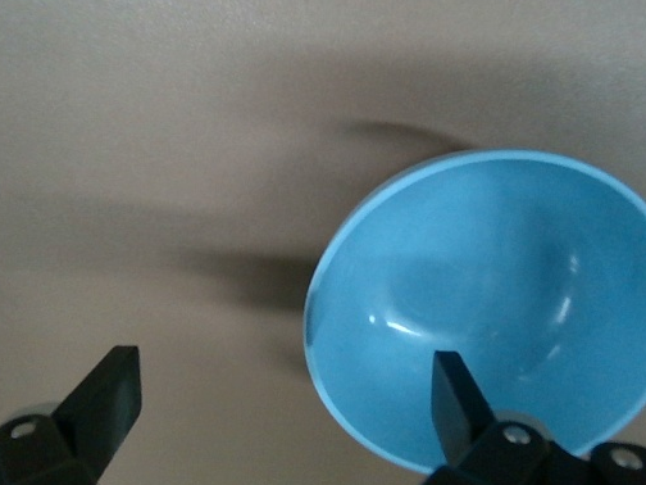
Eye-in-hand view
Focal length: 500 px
**To centre the blue bowl at (x=514, y=259) in the frame, would a right or left pan of the camera help?
[A] right
[B] left**
A

**In which direction, left or right, would the blue bowl at (x=514, y=259) travel across the frame if it were brought toward the middle?
[A] right
[B] left**
B

